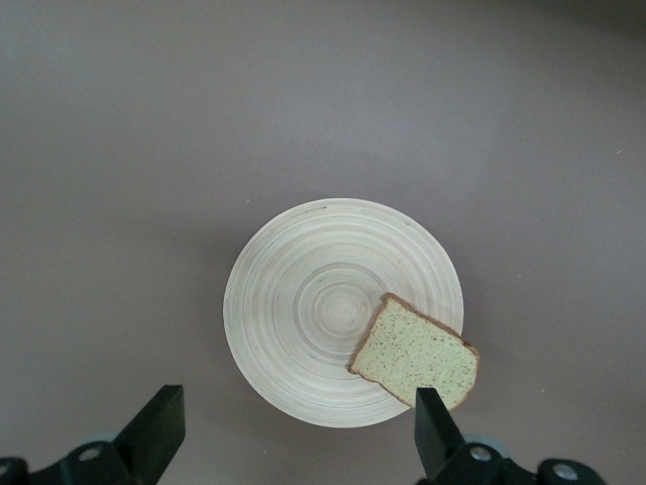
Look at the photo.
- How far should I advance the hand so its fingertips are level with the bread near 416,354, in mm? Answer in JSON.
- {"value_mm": 312}
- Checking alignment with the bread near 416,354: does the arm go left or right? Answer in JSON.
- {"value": "right"}
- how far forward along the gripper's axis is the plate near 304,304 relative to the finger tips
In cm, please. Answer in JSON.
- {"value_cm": 34.9}
